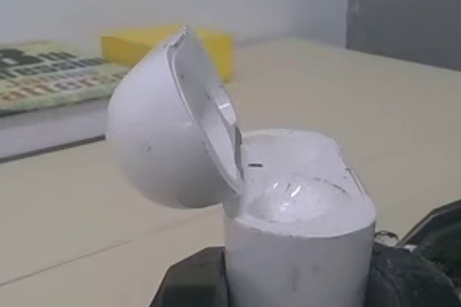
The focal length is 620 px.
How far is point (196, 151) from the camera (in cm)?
7.6
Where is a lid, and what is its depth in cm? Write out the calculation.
Position in the image: (172, 126)
Edges: (142, 61), (208, 205)
Span in pixels = √((208 − 142)² + (205 − 61)²) = 158 px
Real span ≈ 2.0 cm
Depth = focal length × real span ÷ span in pixels = 620 × 2.0 ÷ 158 = 7.8 cm
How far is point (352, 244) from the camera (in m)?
0.08
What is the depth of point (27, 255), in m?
0.31
